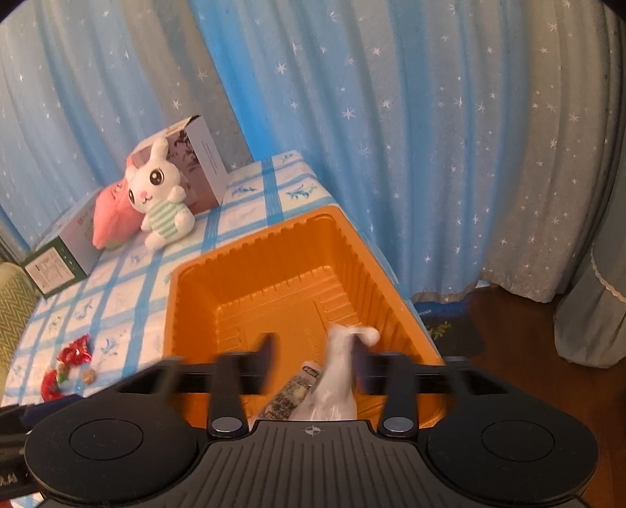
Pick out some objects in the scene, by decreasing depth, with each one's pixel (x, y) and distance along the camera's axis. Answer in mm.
- pink plush toy: [115, 220], 544 mm
- brown cardboard box: [193, 149], 500 mm
- white bunny plush toy: [155, 190], 461 mm
- orange plastic bin: [295, 278], 372 mm
- red wrapped candy: [77, 353], 356 mm

